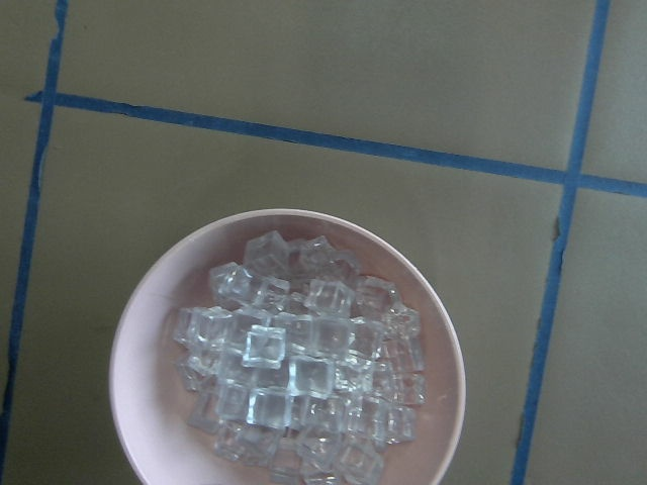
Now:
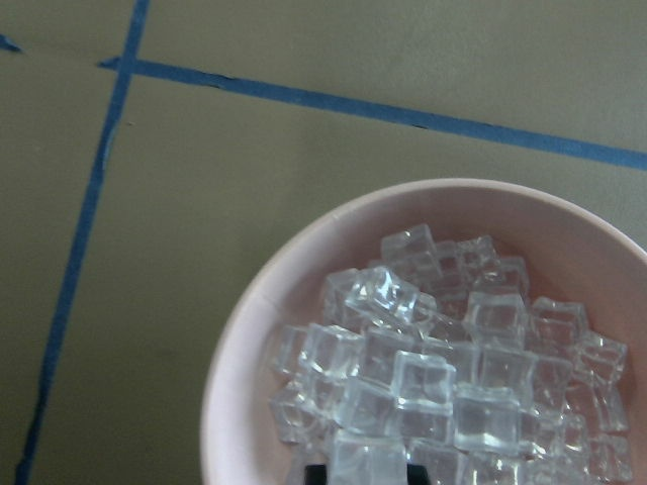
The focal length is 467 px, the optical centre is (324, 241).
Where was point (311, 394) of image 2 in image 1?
[199, 357]
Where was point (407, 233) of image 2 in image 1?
[264, 238]
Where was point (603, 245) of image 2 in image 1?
[380, 248]
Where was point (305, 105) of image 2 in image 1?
[197, 127]
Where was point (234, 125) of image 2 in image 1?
[141, 146]
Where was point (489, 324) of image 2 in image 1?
[323, 301]
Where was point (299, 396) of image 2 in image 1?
[194, 358]
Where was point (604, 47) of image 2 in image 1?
[435, 69]
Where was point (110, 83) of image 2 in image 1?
[37, 114]
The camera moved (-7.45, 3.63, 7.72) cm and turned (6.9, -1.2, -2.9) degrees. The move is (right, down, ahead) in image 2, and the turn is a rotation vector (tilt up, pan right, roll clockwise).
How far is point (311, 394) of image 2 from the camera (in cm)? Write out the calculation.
Same point in image 1: (199, 357)
Lens distortion: small
With the camera's turn undone = (199, 357) rotated by (-6.9, 1.2, 2.9) degrees = (198, 411)
Shift in x = 198 − 311 = -113 px
Pixels from centre = 198 − 324 = -126 px
Depth = (focal length × move right − pixels from centre × move ahead) ÷ shift = (467 × (-7.45) − (-126) × 7.72) ÷ (-113) = (-3479.15 − (-972.72)) ÷ (-113) = -2506.43 ÷ (-113) = 22.2 cm
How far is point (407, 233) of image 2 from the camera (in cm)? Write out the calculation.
Same point in image 1: (264, 238)
Lens distortion: small
With the camera's turn undone = (264, 238) rotated by (-6.9, 1.2, 2.9) degrees = (272, 292)
Shift in x = 272 − 407 = -135 px
Pixels from centre = 272 − 324 = -52 px
Depth = (focal length × move right − pixels from centre × move ahead) ÷ shift = (467 × (-7.45) − (-52) × 7.72) ÷ (-135) = (-3479.15 − (-401.44)) ÷ (-135) = -3077.71 ÷ (-135) = 22.8 cm
